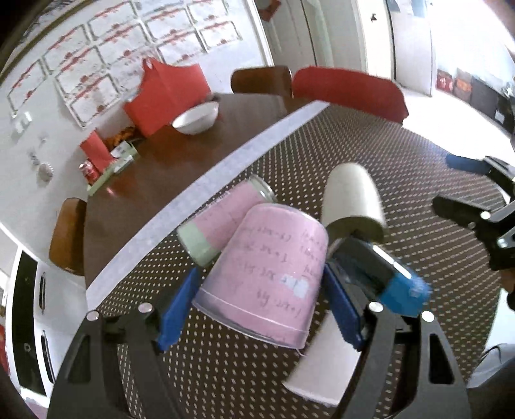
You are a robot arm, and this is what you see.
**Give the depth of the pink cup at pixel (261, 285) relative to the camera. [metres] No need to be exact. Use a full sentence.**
The depth of the pink cup at pixel (261, 285) is 0.08 metres.

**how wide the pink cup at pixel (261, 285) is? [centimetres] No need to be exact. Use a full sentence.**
The pink cup at pixel (261, 285) is approximately 5 centimetres in width.

